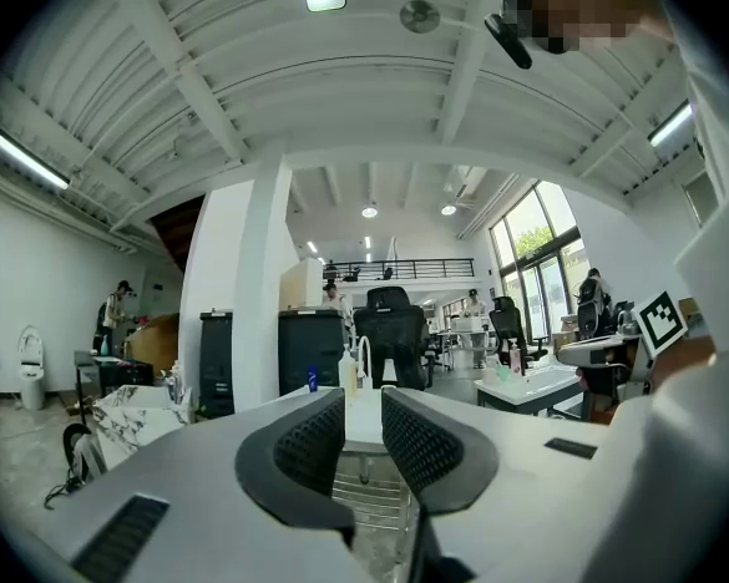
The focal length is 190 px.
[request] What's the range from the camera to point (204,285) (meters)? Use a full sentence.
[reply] Point (204,285) is at a depth of 1.542 m.
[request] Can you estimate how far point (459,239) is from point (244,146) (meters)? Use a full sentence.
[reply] The straight-line distance between point (244,146) and point (459,239) is 8.183 m.
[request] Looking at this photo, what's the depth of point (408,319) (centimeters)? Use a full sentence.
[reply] The camera sees point (408,319) at a depth of 130.4 cm.
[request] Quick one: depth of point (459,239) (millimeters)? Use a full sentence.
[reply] From the viewpoint of this photo, point (459,239) is 7593 mm away.
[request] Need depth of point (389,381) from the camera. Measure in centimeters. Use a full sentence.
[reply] The range from the camera to point (389,381) is 127.8 cm.
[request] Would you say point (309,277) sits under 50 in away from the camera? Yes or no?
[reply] No
